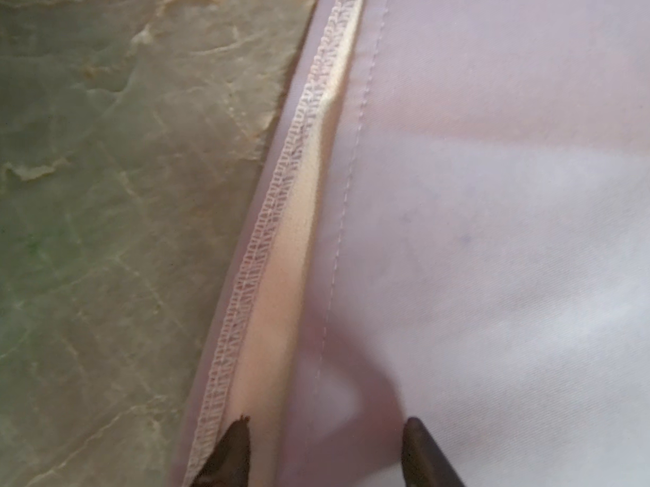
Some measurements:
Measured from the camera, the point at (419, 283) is ten centimetres away.
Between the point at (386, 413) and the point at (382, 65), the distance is nine centimetres.
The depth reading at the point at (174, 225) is ten centimetres.
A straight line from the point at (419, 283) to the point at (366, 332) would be two centimetres long.
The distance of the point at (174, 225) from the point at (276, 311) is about three centimetres.
